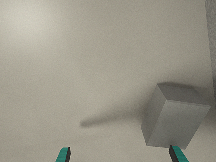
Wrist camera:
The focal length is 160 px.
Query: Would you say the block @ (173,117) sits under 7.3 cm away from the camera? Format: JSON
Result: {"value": false}
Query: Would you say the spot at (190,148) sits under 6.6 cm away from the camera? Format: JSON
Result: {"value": false}
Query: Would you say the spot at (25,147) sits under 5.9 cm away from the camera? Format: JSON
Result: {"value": false}
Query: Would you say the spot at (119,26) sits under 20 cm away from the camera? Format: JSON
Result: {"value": true}
